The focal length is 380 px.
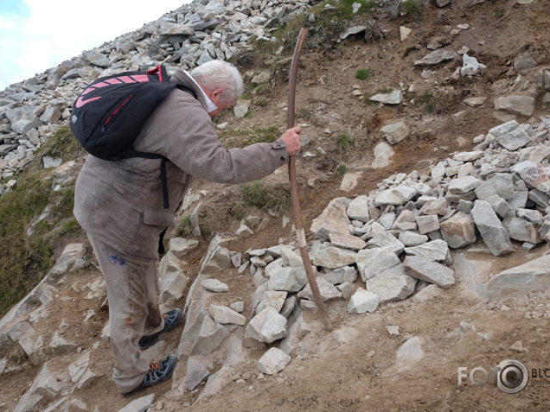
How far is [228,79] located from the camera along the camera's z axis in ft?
10.9

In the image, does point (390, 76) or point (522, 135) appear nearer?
point (522, 135)

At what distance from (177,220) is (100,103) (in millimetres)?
3391

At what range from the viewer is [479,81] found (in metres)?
6.69

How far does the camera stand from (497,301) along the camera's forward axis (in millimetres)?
3192

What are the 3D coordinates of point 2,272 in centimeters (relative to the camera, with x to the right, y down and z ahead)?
(-524, 128, 736)

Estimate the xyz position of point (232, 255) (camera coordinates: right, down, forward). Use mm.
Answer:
(-584, 672, 5243)

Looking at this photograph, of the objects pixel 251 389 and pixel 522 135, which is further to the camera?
pixel 522 135

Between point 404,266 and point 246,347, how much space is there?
1.77m

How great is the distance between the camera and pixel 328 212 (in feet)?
15.8

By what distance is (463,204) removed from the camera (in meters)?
4.11

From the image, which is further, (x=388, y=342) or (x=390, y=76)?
(x=390, y=76)

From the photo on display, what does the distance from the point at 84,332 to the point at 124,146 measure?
140 inches

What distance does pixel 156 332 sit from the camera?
459cm

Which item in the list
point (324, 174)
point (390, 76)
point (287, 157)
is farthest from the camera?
point (390, 76)

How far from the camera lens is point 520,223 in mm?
3748

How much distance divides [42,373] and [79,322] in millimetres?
814

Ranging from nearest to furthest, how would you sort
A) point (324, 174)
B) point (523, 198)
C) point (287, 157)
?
point (287, 157) < point (523, 198) < point (324, 174)

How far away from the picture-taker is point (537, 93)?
5937 millimetres

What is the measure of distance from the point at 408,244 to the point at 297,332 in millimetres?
1505

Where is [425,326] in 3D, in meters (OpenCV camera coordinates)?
(1.29, 1.03, 3.29)

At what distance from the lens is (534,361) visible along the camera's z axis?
102 inches

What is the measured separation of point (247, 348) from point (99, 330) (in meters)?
2.60
